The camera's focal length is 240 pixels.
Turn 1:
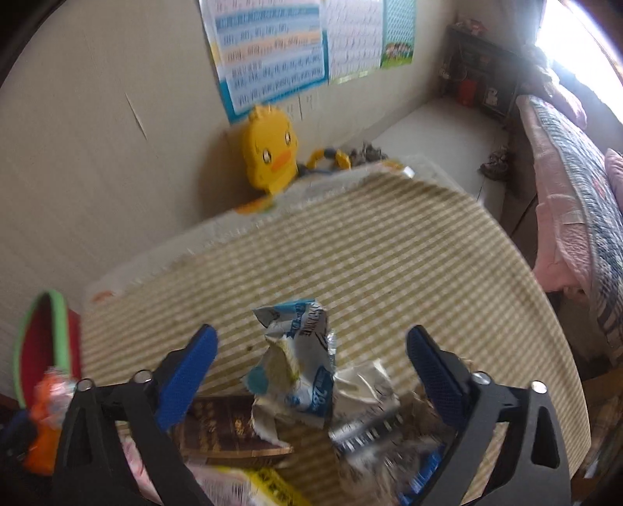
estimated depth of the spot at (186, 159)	45.7 centimetres
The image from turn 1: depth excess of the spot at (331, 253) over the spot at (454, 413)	16.3 centimetres
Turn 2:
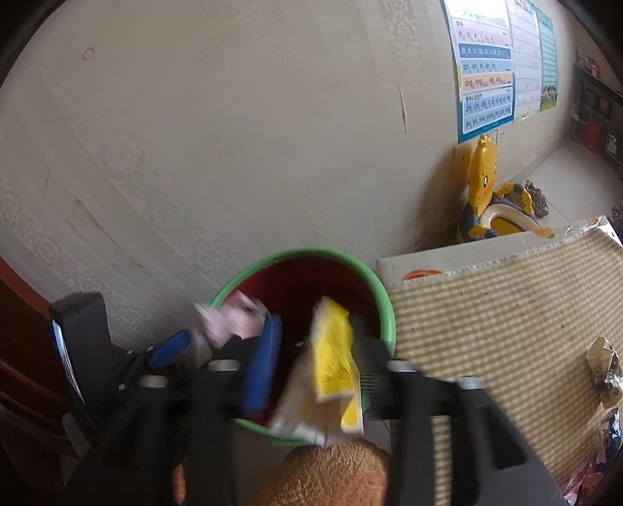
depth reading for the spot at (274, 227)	45.4 centimetres
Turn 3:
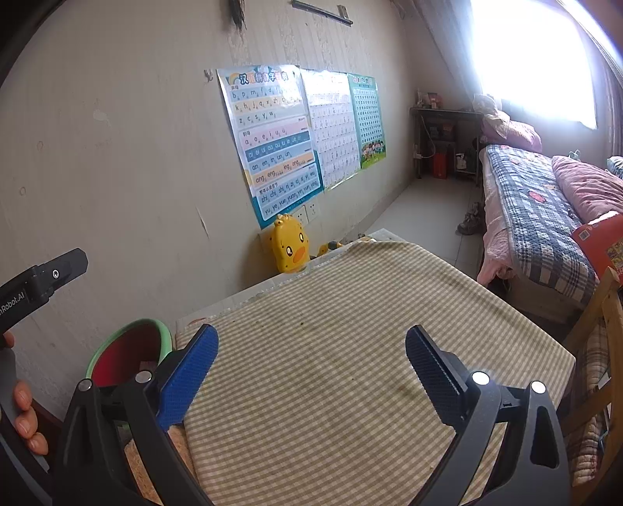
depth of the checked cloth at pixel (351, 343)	33.8 centimetres
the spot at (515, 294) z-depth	38.6 centimetres
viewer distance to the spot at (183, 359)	7.6 centimetres
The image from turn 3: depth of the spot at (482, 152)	139.3 centimetres
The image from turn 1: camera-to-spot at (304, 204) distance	25.4 centimetres
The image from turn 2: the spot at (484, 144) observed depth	44.4 centimetres
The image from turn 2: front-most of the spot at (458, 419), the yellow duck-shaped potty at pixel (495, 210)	the spot at (458, 419)
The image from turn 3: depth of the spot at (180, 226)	59.3 centimetres
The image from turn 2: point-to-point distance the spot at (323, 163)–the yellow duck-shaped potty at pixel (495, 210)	61.9 centimetres
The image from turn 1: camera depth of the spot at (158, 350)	17.8 centimetres
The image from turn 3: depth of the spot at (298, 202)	95.6 centimetres
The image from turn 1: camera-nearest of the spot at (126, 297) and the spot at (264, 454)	the spot at (264, 454)
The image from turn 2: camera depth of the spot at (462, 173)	58.3 centimetres
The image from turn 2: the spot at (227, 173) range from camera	34.3 centimetres
